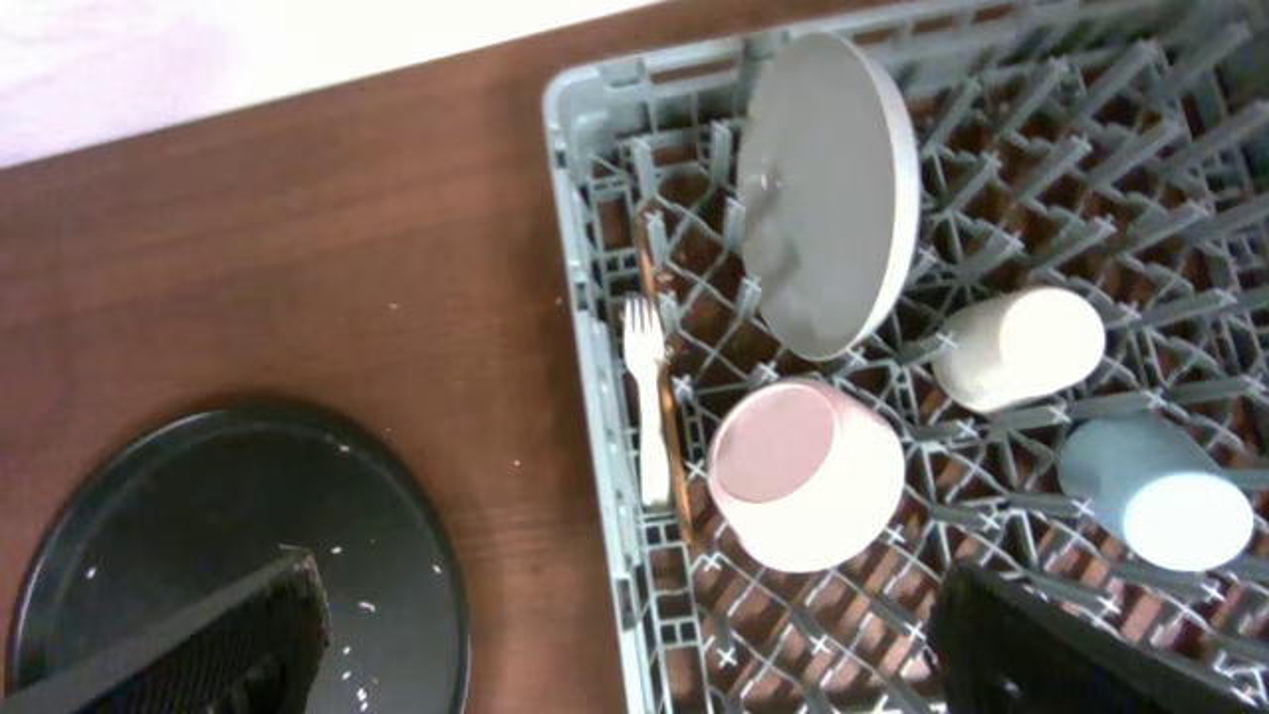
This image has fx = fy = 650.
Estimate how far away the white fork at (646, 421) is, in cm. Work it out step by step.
Real size ≈ 15.0 cm
Edge pixels: (641, 296), (650, 506)
Size in the image = √((650 − 641)² + (506 − 296)²) = 210 px
Distance from the camera = focal length × real size ÷ size in the image = 650 × 15.0 ÷ 210 = 46.4 cm
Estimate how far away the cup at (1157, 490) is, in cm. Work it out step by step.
Real size ≈ 7.1 cm
Edge pixels: (1117, 534), (1200, 446)
Size in the image = √((1200 − 1117)² + (534 − 446)²) = 121 px
Distance from the camera = focal length × real size ÷ size in the image = 650 × 7.1 ÷ 121 = 38.1 cm
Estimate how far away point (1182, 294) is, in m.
0.453
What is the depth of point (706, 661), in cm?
44.5
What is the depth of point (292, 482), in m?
0.505
